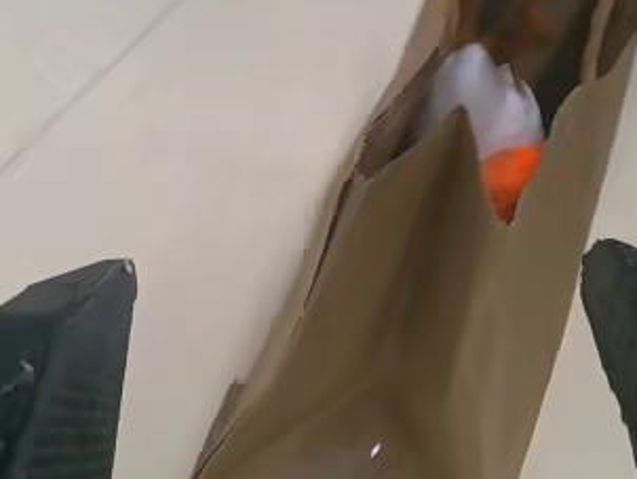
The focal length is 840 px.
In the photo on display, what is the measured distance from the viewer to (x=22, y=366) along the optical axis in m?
0.070

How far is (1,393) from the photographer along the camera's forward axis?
0.068 meters

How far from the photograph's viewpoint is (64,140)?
39.7cm

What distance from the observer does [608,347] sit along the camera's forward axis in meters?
0.097

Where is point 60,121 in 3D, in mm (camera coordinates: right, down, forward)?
(-128, -59, 409)

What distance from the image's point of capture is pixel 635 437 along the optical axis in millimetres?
91

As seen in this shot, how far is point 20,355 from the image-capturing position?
2.82 inches

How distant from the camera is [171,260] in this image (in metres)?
0.349

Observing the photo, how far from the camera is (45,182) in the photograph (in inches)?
14.68

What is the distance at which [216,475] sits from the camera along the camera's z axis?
0.882 ft

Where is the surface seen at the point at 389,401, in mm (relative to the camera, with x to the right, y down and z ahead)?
(23, 52, 273)

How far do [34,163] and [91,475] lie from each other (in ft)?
1.071

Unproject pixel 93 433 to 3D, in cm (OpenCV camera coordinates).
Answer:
(-2.2, 1.9, 8.1)
